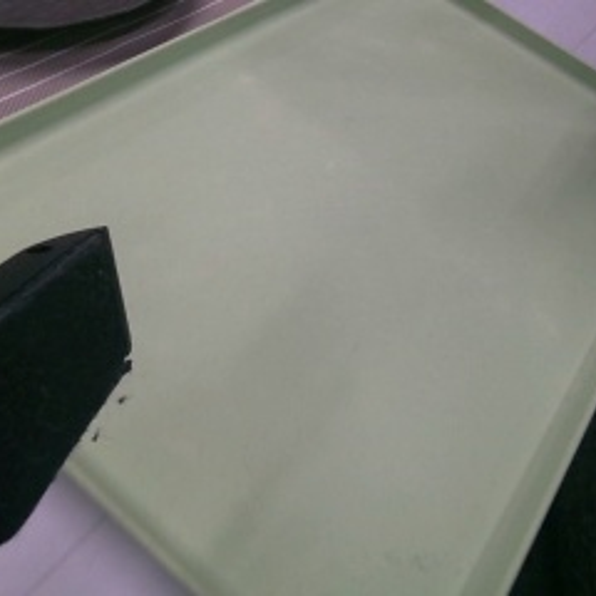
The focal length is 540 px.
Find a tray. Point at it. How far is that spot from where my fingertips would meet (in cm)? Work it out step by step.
Where the fingertips would meet: at (379, 274), depth ≈ 10.8 cm
Tray: at (388, 194), depth ≈ 27.0 cm
Ahead = object depth - fingertip depth = 27.0 - 10.8 = 16.2 cm
Right of the fingertips ≈ 1.2 cm
Down from the fingertips ≈ -4.7 cm
Distance = √(ahead² + right² + down²) = √(16.2² + 1.2² + (-4.7)²) = 16.9 cm
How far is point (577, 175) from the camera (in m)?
0.313
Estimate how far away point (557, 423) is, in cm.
22.0
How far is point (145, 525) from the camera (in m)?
0.169
